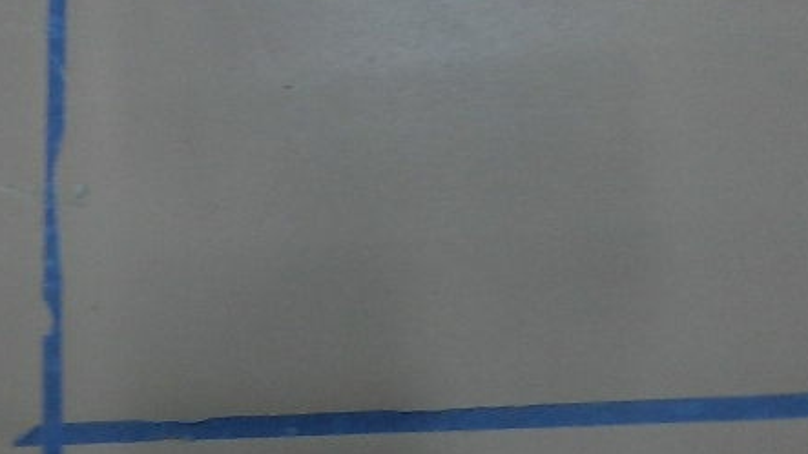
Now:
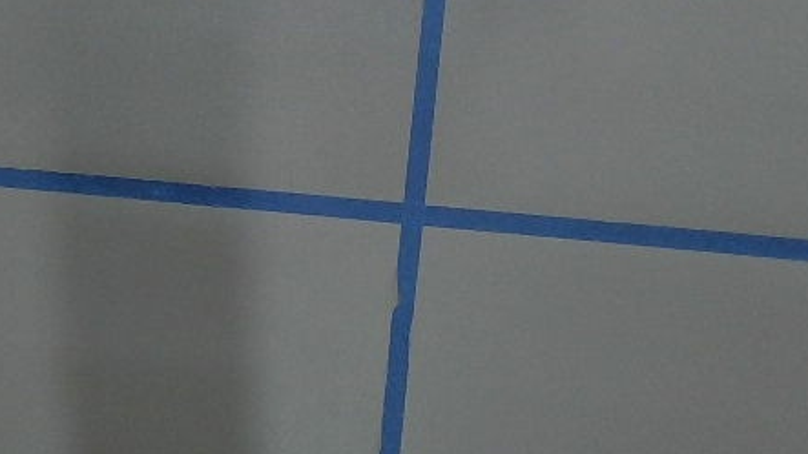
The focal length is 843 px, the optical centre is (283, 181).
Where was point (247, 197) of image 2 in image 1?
[797, 402]
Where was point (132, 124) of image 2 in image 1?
[642, 337]
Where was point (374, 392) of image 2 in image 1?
out of view
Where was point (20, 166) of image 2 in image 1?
[521, 403]
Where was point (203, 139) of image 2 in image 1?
[729, 342]
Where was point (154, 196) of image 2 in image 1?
[685, 415]
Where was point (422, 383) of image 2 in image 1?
out of view
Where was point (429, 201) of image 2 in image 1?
out of view
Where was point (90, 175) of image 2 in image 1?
[604, 402]
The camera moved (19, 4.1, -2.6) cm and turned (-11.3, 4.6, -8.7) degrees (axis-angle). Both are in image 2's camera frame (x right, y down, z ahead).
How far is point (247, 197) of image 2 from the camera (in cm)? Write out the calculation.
In image 1: (797, 402)
Lens distortion: small
With the camera's turn undone = (797, 402) rotated by (11.3, -4.6, 8.7) degrees = (668, 290)
Shift in x = 668 − 247 = 421 px
Pixels from centre = 668 − 283 = 385 px
Depth = (focal length × move right − pixels from centre × move ahead) ÷ shift = (843 × 19 − 385 × (-2.6)) ÷ 421 = (16017 − (-1001)) ÷ 421 = 17018 ÷ 421 = 40.4 cm
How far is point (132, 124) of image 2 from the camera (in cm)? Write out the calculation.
In image 1: (642, 337)
Lens distortion: small
With the camera's turn undone = (642, 337) rotated by (11.3, -4.6, 8.7) degrees = (544, 212)
Shift in x = 544 − 132 = 412 px
Pixels from centre = 544 − 283 = 261 px
Depth = (focal length × move right − pixels from centre × move ahead) ÷ shift = (843 × 19 − 261 × (-2.6)) ÷ 412 = (16017 − (-678.6)) ÷ 412 = 16695.6 ÷ 412 = 40.5 cm
